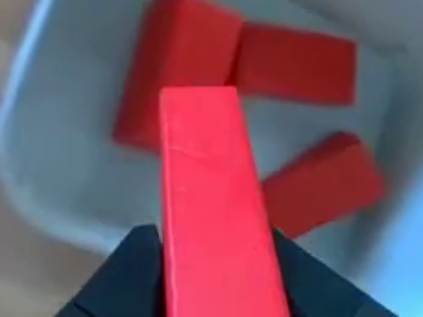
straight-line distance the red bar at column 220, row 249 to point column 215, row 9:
17.1 centimeters
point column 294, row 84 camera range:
27.4 centimeters
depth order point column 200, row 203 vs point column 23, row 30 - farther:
point column 23, row 30
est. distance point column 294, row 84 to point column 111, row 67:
8.3 centimeters
